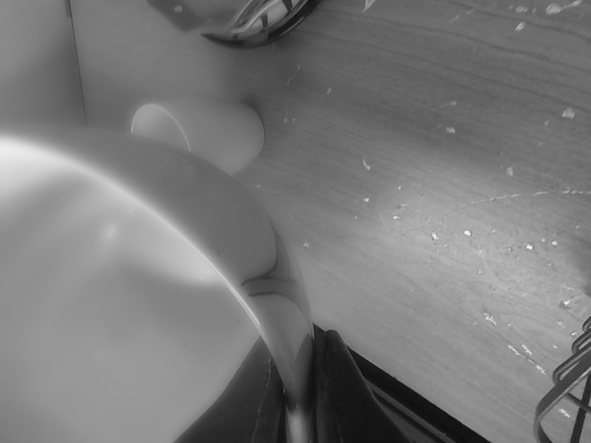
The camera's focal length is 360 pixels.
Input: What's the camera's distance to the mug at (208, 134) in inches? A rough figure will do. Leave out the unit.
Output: 11
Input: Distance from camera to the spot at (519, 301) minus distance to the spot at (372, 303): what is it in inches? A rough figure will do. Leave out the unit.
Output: -3
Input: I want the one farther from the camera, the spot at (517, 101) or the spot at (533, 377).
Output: spot at (533, 377)
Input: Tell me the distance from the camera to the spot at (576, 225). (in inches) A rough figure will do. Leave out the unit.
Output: 9
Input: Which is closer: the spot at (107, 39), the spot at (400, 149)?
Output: spot at (400, 149)
